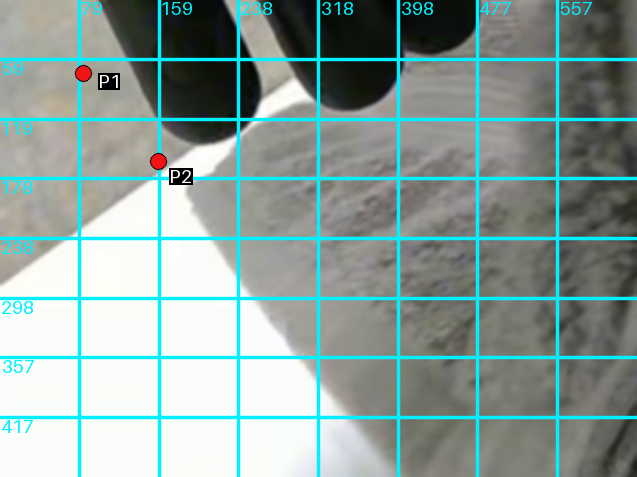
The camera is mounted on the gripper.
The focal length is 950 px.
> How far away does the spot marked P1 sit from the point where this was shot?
Around 593 millimetres.
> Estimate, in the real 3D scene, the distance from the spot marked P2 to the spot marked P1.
Around 69 millimetres.
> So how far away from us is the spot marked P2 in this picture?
Around 613 millimetres.
